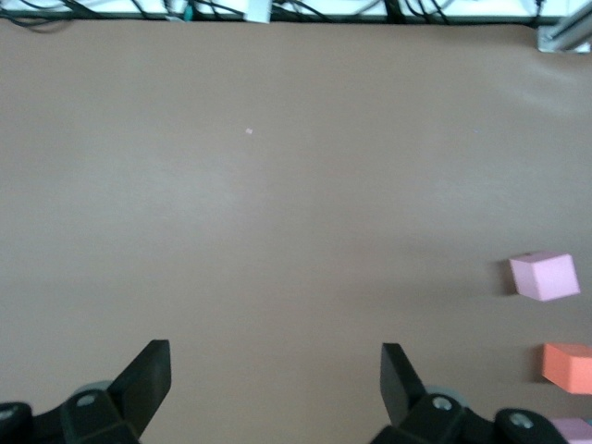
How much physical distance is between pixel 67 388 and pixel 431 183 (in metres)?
0.729

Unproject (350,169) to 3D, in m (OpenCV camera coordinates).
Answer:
(0.087, -0.096, 0.610)

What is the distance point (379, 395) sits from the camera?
0.619m

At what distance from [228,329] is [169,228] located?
202 mm

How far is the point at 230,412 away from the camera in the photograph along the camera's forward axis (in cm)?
62.5

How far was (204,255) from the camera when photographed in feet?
2.029

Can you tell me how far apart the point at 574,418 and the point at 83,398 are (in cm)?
79.1

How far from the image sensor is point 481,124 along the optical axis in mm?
605

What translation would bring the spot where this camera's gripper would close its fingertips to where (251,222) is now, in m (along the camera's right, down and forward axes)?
(-0.071, -0.068, 0.451)

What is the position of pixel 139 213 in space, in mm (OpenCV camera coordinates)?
(-276, -22, 618)

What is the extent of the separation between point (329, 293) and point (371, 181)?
20.4 centimetres

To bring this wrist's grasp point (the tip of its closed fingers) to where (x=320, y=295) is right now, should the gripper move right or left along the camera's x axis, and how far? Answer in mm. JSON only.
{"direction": "right", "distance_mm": 47}

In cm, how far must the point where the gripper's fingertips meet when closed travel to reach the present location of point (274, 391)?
51.2

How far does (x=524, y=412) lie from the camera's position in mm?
98

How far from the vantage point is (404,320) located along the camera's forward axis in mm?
615

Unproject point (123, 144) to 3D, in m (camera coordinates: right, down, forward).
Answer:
(-0.303, -0.141, 0.616)

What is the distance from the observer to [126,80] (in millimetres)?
614

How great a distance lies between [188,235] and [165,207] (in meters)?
0.062

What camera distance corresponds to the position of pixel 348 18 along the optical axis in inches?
24.08

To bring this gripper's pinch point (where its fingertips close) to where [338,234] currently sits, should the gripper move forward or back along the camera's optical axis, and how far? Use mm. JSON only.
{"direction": "forward", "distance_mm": 449}

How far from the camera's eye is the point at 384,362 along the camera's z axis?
0.145 m

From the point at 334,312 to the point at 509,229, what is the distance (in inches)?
13.00
